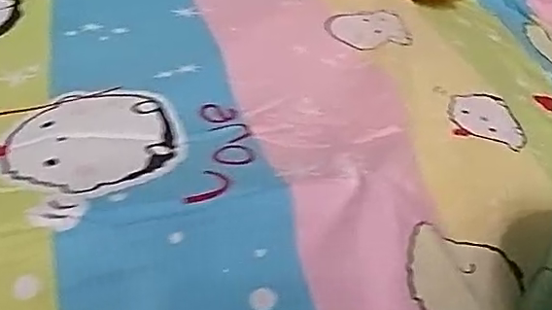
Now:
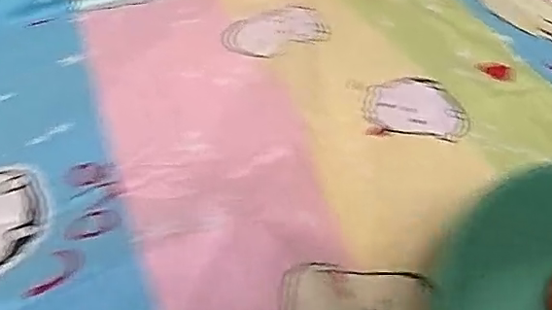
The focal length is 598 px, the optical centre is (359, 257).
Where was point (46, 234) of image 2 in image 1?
[183, 156]
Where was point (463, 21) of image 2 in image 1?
[517, 54]
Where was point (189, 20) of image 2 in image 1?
[293, 2]
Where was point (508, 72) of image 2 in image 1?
out of view
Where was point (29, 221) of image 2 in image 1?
[165, 141]
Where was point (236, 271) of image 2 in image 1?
[368, 216]
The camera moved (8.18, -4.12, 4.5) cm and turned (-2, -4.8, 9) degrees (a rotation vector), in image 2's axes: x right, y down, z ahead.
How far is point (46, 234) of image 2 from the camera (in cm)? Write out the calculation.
Match in image 1: (183, 156)
Lens distortion: too large to triangulate
Depth by eye ≈ 27.2 cm
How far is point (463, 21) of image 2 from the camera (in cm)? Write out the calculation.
Match in image 1: (517, 54)
Lens distortion: too large to triangulate
Depth by eye ≈ 52.4 cm
